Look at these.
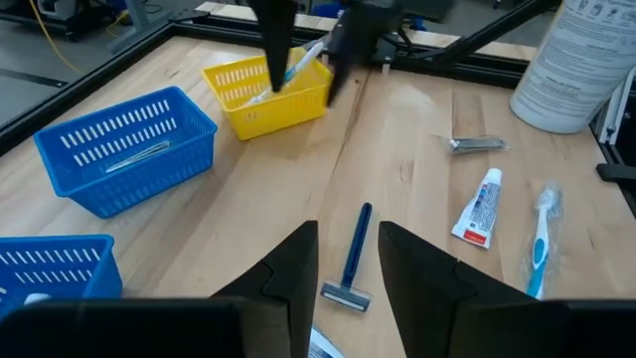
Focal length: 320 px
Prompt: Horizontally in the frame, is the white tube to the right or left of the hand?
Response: Right.

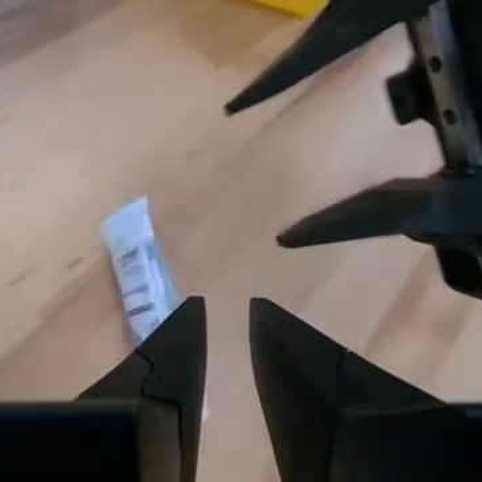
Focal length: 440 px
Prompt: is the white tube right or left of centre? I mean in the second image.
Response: Left.

